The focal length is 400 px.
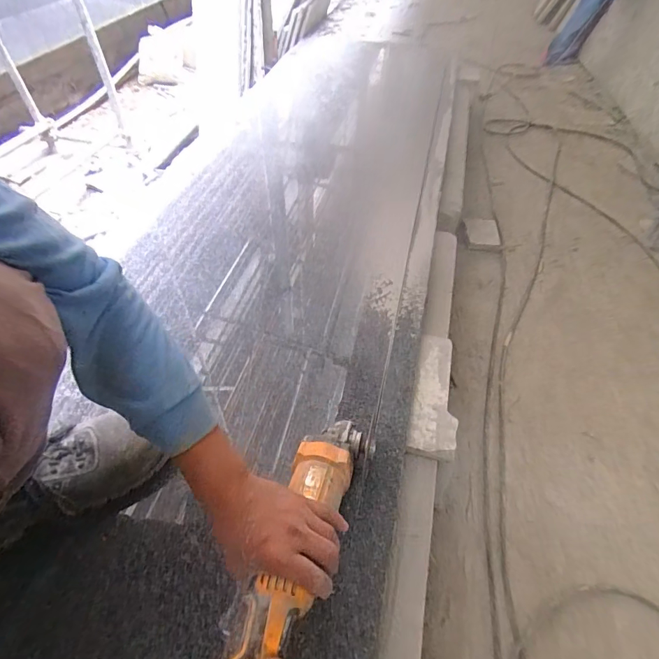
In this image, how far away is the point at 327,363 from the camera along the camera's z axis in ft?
2.33

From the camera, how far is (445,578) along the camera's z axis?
2.187ft

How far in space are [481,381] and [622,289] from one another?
0.59m

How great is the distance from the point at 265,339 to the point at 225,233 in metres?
0.32

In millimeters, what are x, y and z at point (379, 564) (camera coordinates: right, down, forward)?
(62, 292, 505)

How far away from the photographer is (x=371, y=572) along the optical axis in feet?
1.64

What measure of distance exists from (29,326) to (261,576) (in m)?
0.29

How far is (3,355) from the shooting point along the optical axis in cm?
21.1

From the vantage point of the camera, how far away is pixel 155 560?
0.51 metres

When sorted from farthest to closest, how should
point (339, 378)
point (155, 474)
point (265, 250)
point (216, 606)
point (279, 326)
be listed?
point (265, 250)
point (279, 326)
point (339, 378)
point (155, 474)
point (216, 606)

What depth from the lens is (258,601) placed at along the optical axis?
366 millimetres

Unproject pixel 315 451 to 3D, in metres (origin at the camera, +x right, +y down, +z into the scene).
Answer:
(-0.017, 0.151, 0.499)

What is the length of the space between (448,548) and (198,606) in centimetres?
42.1

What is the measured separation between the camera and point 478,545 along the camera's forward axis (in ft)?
2.31

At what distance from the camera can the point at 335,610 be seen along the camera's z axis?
1.562 ft

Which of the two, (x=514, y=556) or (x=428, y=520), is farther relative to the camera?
(x=514, y=556)

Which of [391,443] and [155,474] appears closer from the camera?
[155,474]

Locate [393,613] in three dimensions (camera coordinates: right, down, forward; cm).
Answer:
(8.0, 36.0, 51.4)

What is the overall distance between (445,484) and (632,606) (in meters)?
0.32

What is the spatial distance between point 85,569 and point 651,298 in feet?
4.64

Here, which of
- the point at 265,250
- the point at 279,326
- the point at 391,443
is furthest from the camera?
the point at 265,250

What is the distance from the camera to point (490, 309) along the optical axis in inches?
42.02

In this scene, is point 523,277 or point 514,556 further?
point 523,277
